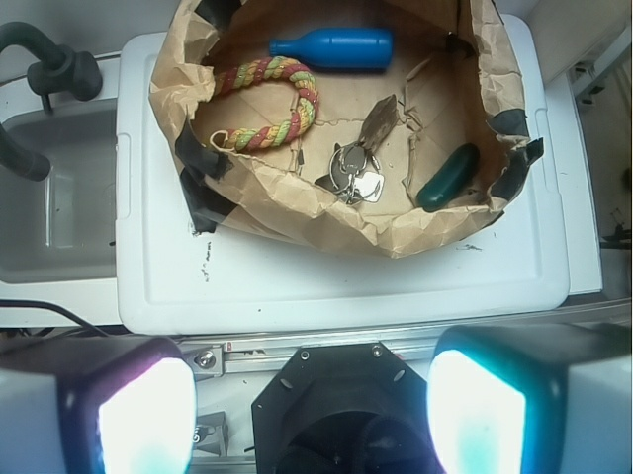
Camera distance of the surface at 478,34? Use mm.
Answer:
192 mm.
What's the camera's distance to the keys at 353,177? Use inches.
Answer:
11.4 in.
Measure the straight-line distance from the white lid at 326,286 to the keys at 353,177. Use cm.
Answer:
10.0 cm.
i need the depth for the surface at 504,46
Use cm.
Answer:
19.0 cm.
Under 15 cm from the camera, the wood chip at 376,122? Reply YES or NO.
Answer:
NO.
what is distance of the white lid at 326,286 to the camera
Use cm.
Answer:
28.8 cm.
